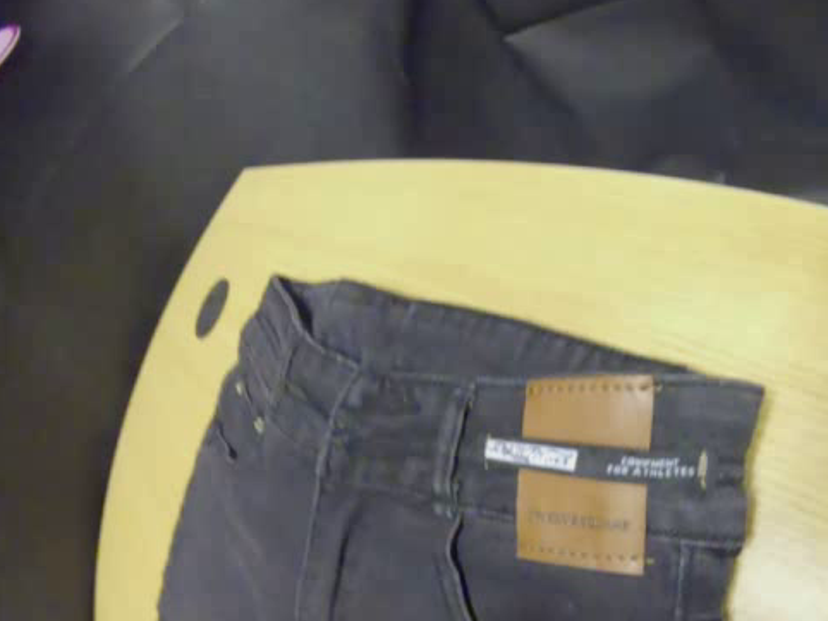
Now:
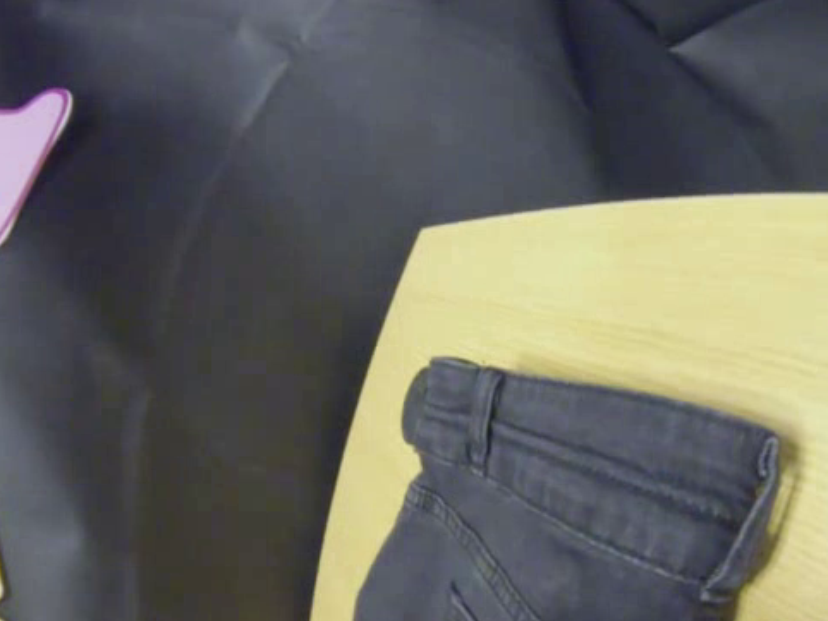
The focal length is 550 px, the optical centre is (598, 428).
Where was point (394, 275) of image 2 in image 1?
[212, 206]
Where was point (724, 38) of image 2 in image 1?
[556, 33]
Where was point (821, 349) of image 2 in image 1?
[432, 266]
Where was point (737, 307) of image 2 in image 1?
[401, 242]
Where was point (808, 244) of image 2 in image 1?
[450, 204]
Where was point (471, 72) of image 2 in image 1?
[320, 42]
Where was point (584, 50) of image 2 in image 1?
[423, 31]
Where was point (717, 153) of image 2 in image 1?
[517, 132]
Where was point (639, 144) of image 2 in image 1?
[444, 118]
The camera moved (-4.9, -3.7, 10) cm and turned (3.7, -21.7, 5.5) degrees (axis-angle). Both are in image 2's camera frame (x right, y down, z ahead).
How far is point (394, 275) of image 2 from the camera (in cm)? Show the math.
In image 1: (212, 206)
Lens distortion: too large to triangulate
Depth by eye ≈ 45.8 cm
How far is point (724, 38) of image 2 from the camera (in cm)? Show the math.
In image 1: (556, 33)
Lens distortion: too large to triangulate
Depth by eye ≈ 51.2 cm
